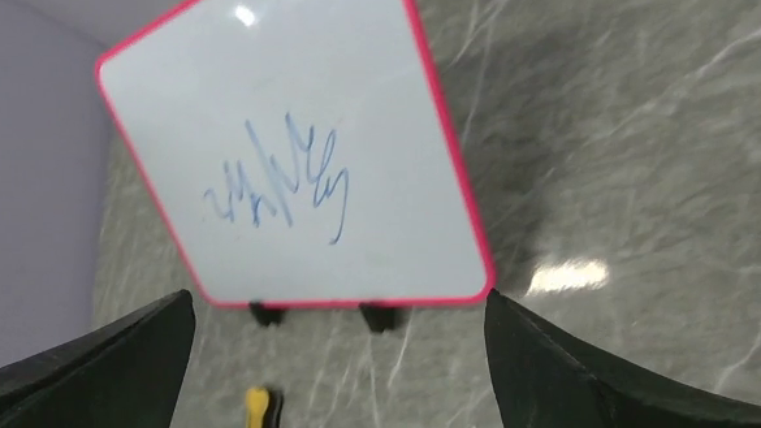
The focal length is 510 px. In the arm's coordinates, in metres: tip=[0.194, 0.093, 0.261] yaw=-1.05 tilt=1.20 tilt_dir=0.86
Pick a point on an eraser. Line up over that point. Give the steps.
Eraser: at (258, 426)
Spot straight below the gripper: (605, 327)
Offset right in the image ≈ -0.323 m
Offset up in the image ≈ -0.093 m
Image right, in the arm's axes = (cos(yaw), sin(yaw)) = (cos(-1.05), sin(-1.05)) = (0.498, -0.867)
Image up, in the arm's axes = (-sin(yaw), cos(yaw)) = (0.867, 0.498)
Move = offset right · image right + offset up · image up = -0.323 · (0.498, -0.867) + (-0.093) · (0.867, 0.498) = (-0.241, 0.234) m
New position = tip + move = (0.194, 0.093) + (-0.241, 0.234) = (-0.047, 0.327) m
Length of the move = √((-0.241)² + 0.234²) = 0.336 m
Lined up before the move (within 0.02 m)? 0.336 ≥ 0.02, so no
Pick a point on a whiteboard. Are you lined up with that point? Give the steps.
Whiteboard: at (306, 152)
Spot straight below the gripper: (605, 327)
Offset right in the image ≈ -0.175 m
Offset up in the image ≈ 0.134 m
Image right, in the arm's axes = (cos(yaw), sin(yaw)) = (cos(-1.05), sin(-1.05)) = (0.498, -0.867)
Image up, in the arm's axes = (-sin(yaw), cos(yaw)) = (0.867, 0.498)
Move = offset right · image right + offset up · image up = -0.175 · (0.498, -0.867) + 0.134 · (0.867, 0.498) = (0.029, 0.218) m
New position = tip + move = (0.194, 0.093) + (0.029, 0.218) = (0.223, 0.311) m
Length of the move = √(0.029² + 0.218²) = 0.220 m
Lined up (within 0.02 m)? 0.220 ≥ 0.02, so no
